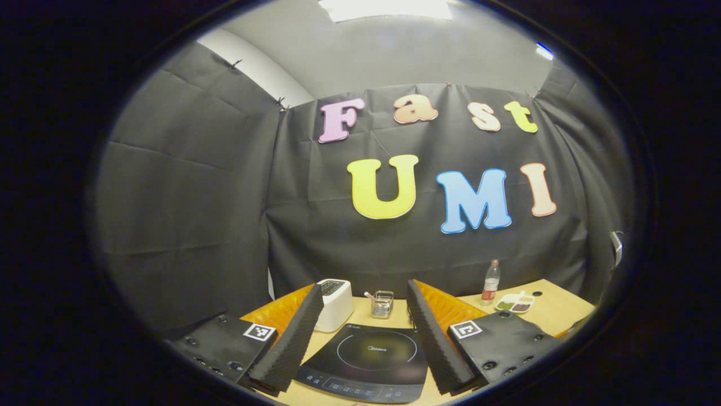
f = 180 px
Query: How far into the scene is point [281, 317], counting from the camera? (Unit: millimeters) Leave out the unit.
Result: 88
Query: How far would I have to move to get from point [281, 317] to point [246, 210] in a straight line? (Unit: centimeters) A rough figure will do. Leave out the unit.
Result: 96
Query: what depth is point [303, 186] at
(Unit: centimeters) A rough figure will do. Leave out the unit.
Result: 99
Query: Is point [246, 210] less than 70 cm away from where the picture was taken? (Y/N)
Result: N
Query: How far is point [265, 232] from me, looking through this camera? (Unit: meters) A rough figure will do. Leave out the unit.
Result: 0.95
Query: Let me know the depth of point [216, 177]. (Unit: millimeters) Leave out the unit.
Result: 678
